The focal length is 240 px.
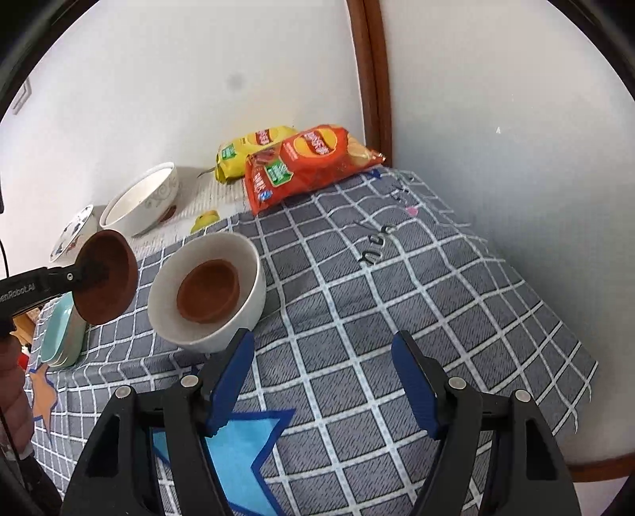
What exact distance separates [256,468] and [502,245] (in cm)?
42.6

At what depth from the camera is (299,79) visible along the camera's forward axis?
0.41m

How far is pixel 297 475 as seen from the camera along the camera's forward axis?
5.37 inches

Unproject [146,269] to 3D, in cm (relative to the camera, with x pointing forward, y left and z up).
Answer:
(30.2, 26.7, 0.2)

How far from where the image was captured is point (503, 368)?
0.496ft

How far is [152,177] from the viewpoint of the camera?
1.376 ft

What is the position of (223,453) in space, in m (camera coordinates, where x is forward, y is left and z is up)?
(0.151, 0.083, -0.153)

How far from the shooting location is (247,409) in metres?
0.18

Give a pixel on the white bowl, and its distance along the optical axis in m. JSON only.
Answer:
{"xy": [206, 286], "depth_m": 0.226}

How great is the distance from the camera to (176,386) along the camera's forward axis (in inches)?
2.61

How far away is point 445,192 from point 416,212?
0.606 feet

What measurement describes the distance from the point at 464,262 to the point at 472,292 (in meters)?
0.04

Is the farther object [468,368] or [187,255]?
[187,255]

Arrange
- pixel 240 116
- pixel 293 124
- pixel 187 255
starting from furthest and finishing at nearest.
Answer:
pixel 293 124, pixel 240 116, pixel 187 255

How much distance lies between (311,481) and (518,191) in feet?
1.31

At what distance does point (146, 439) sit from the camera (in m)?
0.05

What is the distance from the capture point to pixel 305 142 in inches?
12.67

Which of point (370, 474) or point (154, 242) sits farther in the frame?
point (154, 242)
